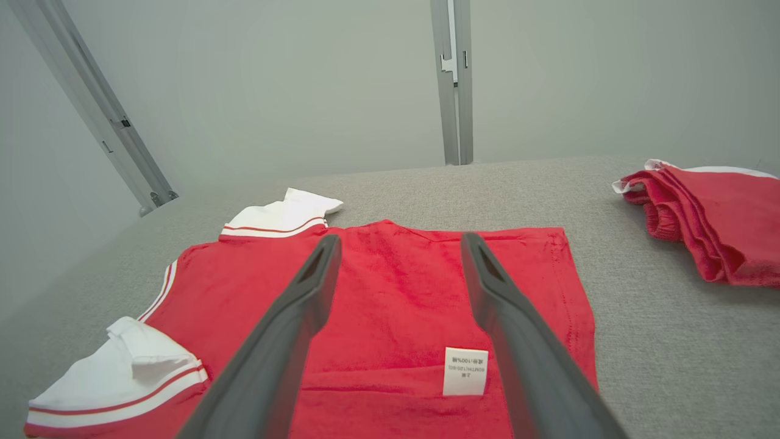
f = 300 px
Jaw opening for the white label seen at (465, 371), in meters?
0.026 meters
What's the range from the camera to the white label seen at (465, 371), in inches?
7.3 inches
